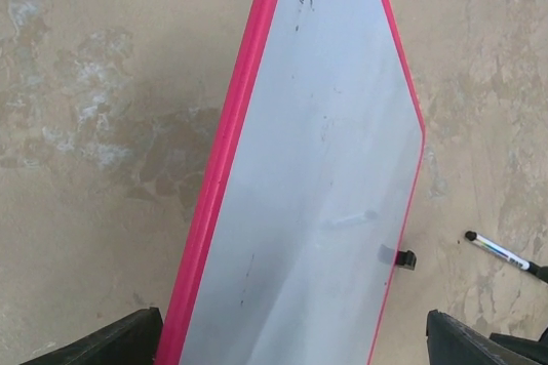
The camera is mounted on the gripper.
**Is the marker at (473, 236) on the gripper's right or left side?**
right

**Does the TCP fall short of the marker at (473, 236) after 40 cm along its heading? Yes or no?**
no

